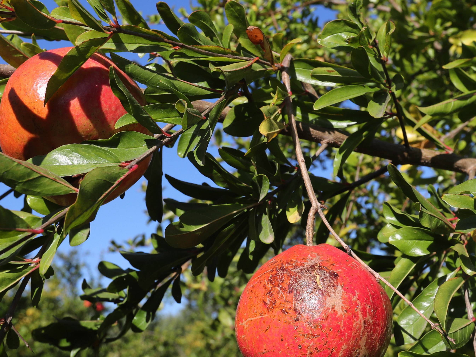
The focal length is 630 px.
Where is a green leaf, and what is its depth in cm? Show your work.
Position in the image: (95, 153)
Endpoints: (36, 166), (155, 140)
Span in the image = √((155 − 36)² + (166 − 140)²) = 122 px
Physical span ≈ 6.4 cm
Depth = focal length × physical span / span in the image = 630 × 6.4 / 122 = 33.0 cm
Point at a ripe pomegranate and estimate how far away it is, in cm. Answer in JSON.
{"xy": [313, 323], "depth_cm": 30.4}
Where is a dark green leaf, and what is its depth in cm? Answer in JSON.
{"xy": [18, 171], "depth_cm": 30.2}
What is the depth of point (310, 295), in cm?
31.0
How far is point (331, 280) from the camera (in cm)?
31.4
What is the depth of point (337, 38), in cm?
41.4
